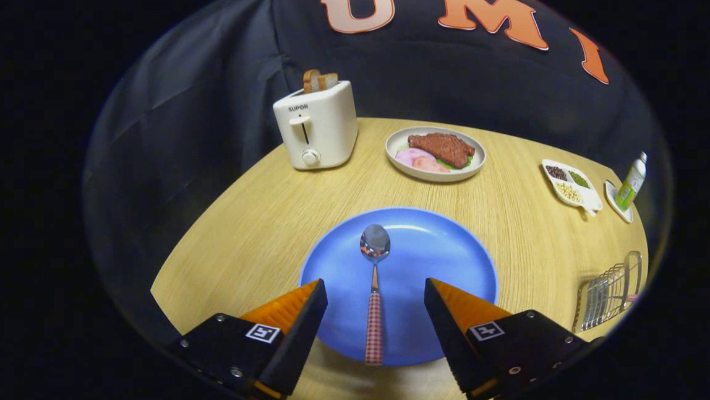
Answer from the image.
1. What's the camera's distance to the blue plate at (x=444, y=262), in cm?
21.0
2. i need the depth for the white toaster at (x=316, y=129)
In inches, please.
13.1
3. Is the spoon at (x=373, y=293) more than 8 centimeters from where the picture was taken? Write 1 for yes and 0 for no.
1
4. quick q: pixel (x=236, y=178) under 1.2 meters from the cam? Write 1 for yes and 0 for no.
1
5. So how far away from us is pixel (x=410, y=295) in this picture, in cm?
19.0
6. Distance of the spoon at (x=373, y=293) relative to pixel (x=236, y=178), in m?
0.845
